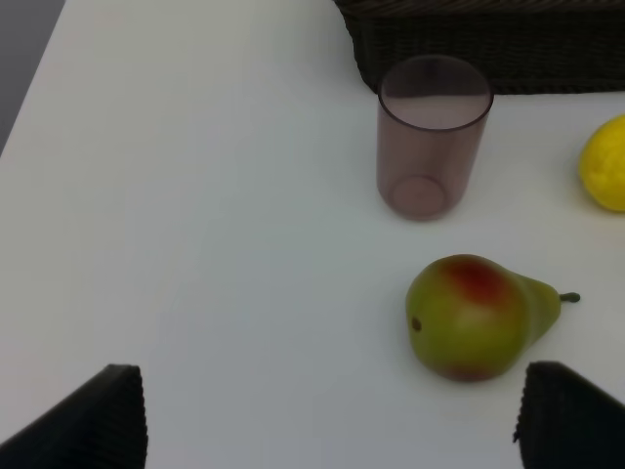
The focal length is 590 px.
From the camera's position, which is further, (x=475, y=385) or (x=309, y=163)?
(x=309, y=163)

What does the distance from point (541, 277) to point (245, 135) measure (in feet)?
0.701

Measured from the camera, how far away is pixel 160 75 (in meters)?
0.451

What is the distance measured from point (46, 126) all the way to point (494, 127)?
0.315 metres

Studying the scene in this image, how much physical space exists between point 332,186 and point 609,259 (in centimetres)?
17.2

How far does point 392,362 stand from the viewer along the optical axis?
1.058ft

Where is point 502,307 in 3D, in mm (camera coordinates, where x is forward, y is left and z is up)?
(277, -89, -35)

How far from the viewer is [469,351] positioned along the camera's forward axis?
276 millimetres

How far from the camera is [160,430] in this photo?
30.5 cm

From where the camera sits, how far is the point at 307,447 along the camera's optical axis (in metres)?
0.299

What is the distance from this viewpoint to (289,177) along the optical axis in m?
0.394

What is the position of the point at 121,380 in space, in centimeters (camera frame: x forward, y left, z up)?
(10.7, 3.4, -2.7)

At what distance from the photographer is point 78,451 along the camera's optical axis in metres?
0.092

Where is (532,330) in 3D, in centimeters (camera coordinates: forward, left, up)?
(29.2, -10.8, -4.9)

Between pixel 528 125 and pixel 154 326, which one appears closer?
pixel 154 326

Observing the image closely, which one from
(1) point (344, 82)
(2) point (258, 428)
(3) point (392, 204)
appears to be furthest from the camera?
(1) point (344, 82)

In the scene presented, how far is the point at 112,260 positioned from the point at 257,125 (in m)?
0.137

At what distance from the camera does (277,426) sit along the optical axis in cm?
30.5

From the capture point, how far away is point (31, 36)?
2.269 feet

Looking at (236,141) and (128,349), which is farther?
(236,141)

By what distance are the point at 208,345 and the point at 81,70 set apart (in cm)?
25.3

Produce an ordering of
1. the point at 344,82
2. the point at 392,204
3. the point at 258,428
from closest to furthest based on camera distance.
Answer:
the point at 258,428
the point at 392,204
the point at 344,82

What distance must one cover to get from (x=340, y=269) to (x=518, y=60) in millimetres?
184
